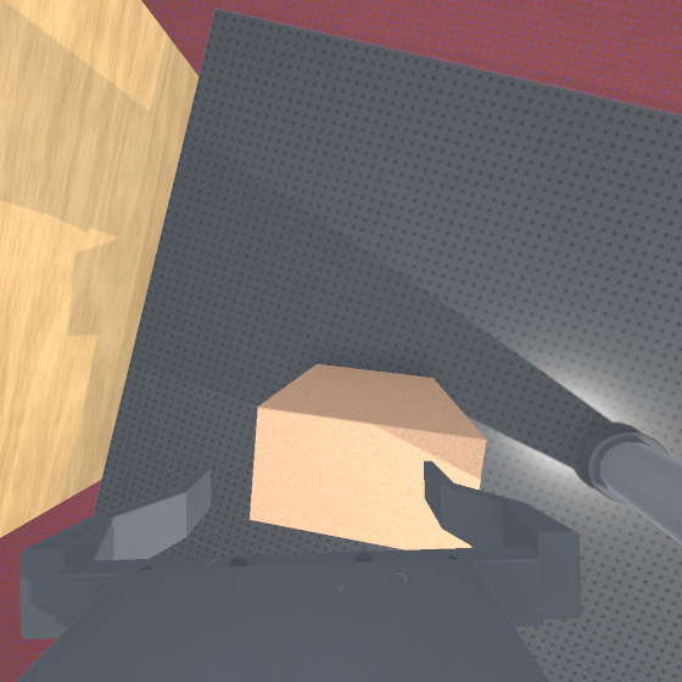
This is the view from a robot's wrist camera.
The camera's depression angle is 81°.
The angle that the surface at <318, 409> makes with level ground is 89°.
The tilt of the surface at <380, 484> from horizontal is 0°.
